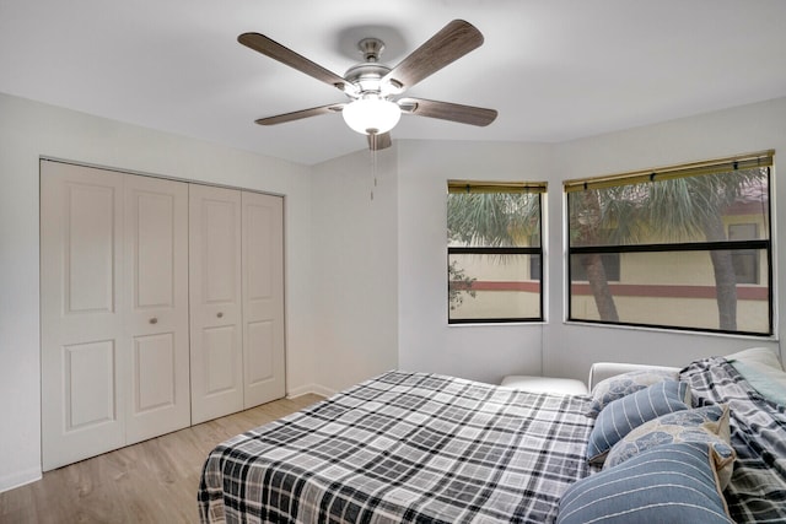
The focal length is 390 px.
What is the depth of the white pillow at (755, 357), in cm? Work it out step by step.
Endpoints: (724, 356), (783, 369)
Actual size ≈ 30.3 cm
Size in pixels = √((783 - 724)² + (369 - 356)²) = 60 px
Depth = focal length × actual size / size in pixels = 390 × 30.3 / 60 = 196.9 cm
